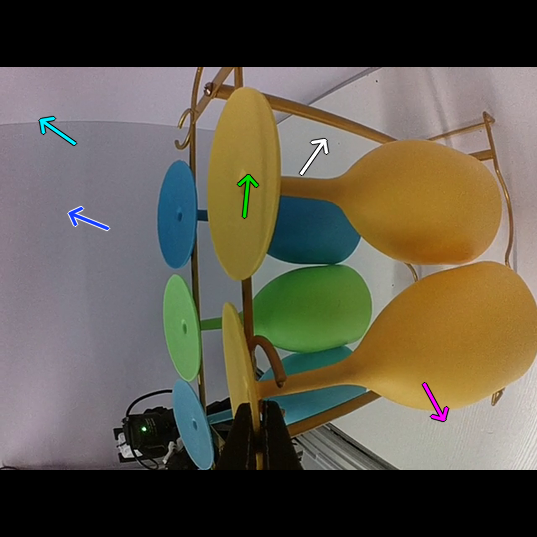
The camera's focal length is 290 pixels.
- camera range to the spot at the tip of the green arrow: 10 cm.
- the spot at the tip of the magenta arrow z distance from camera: 33 cm.
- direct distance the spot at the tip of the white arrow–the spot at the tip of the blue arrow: 64 cm.
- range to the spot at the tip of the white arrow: 55 cm.
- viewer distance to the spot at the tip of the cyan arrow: 54 cm.
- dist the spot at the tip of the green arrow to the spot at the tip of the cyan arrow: 82 cm.
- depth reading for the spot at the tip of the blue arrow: 62 cm.
